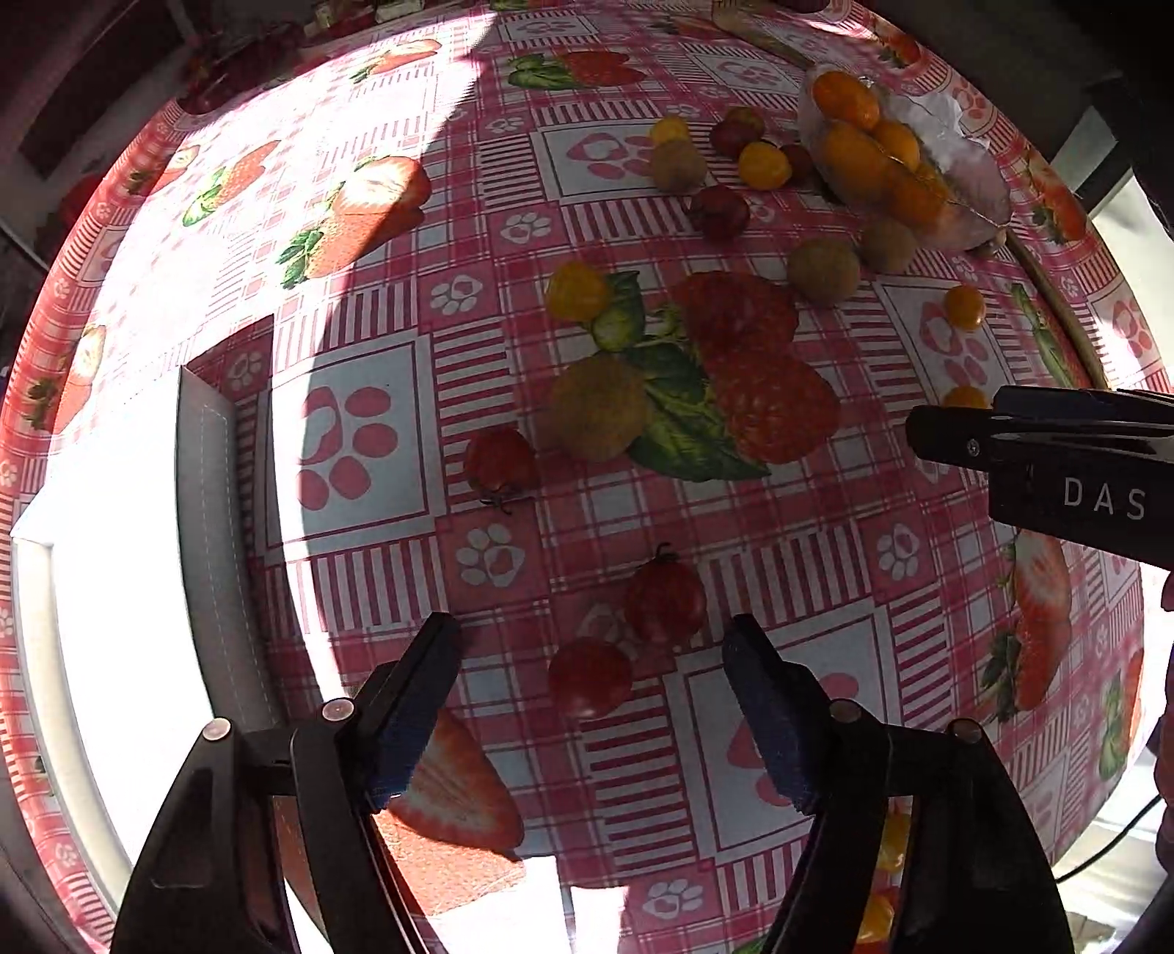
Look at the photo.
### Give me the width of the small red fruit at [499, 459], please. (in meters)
0.019 meters

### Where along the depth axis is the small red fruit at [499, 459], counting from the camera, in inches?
4.6 inches

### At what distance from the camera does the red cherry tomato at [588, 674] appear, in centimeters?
10.4 centimeters

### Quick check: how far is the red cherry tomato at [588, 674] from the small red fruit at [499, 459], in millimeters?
59 millimeters

